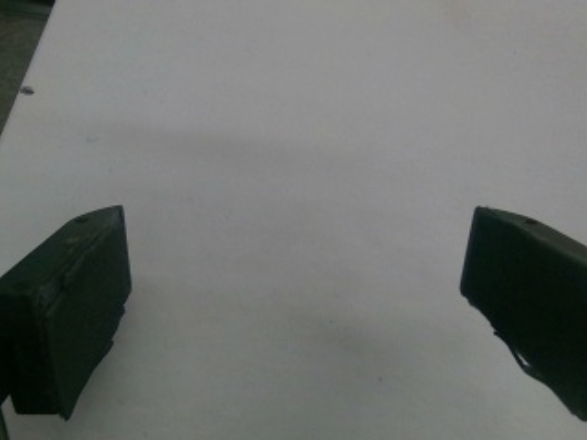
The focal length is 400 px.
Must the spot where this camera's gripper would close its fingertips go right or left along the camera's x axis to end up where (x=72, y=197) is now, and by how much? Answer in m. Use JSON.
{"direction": "left", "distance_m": 0.073}

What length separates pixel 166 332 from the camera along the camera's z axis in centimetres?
11.3

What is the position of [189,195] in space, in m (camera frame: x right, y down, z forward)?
(-0.037, -0.009, 0.139)

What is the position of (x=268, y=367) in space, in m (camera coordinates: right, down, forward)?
(-0.007, 0.043, 0.115)

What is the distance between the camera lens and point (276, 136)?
0.163 meters

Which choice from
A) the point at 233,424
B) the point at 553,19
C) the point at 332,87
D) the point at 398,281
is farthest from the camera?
the point at 553,19

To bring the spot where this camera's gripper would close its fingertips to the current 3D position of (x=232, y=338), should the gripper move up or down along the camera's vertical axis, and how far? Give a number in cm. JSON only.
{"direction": "down", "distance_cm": 3.3}

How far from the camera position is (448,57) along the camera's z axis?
0.226 metres

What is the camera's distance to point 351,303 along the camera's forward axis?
0.133m

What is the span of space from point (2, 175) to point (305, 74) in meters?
0.132

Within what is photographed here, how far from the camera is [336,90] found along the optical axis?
0.188 metres

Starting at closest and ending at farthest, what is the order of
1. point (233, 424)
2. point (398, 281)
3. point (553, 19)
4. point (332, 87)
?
point (233, 424) < point (398, 281) < point (332, 87) < point (553, 19)

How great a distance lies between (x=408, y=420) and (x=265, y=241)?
0.069 m

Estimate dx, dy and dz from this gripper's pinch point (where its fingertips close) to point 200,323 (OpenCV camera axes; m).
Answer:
(-0.027, 0.029, 0.004)

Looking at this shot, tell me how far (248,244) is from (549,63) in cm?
22.2

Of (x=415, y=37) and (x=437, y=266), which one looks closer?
(x=437, y=266)

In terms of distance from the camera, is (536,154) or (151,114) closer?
(151,114)

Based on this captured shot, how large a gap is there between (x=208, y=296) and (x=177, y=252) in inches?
0.71

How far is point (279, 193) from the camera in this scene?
0.149 meters

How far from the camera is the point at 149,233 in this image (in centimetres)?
12.7

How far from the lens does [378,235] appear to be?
150mm

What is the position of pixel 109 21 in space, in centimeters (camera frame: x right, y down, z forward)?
(-8.5, -9.2, 17.5)

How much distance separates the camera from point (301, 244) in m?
0.139

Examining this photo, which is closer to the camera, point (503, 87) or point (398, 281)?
point (398, 281)

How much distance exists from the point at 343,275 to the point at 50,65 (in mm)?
144

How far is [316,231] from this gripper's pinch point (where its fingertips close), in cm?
3.3

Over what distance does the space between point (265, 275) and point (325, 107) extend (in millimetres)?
88
